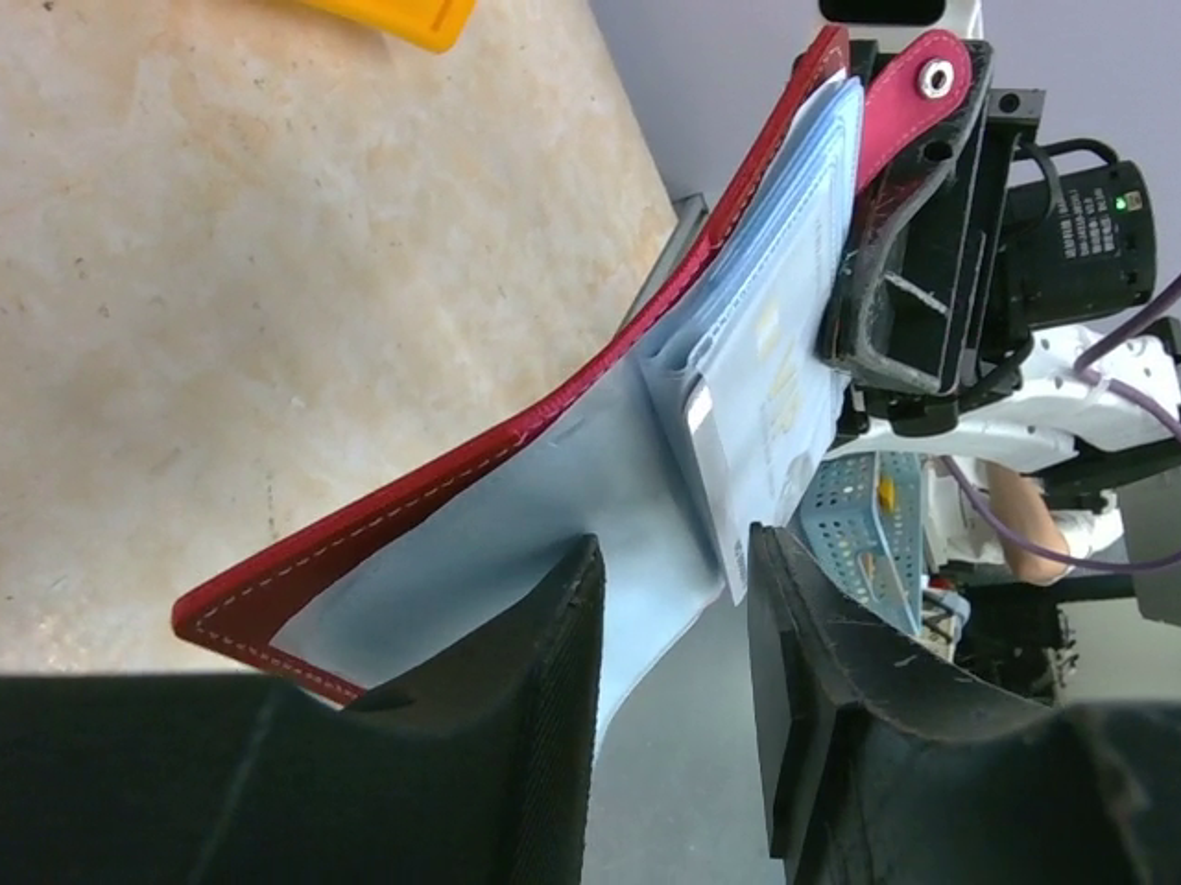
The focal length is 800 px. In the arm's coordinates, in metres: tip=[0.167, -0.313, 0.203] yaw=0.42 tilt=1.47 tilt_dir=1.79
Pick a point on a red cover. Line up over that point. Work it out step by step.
Red cover: at (235, 609)
Going straight down, the gripper lands at: (96, 650)
Offset right in the image ≈ -0.052 m (measured in the arm's xy plane; from this camera angle, the point appears right of the landing spot)
Offset up in the image ≈ -0.018 m (measured in the arm's xy plane; from this camera angle, the point appears above the landing spot)
Image right, in the arm's axes = (cos(yaw), sin(yaw)) = (cos(0.42), sin(0.42)) = (0.913, 0.408)
Image up, in the arm's axes = (-sin(yaw), cos(yaw)) = (-0.408, 0.913)
Move = offset right × image right + offset up × image up = -0.052 × (0.913, 0.408) + (-0.018) × (-0.408, 0.913) = (-0.040, -0.038) m
Target = tip + move = (0.167, -0.313) + (-0.040, -0.038) = (0.127, -0.351) m
Length of the move = √((-0.040)² + (-0.038)²) = 0.055 m
Lined up already (within 0.02 m)? 0.055 ≥ 0.02, so no
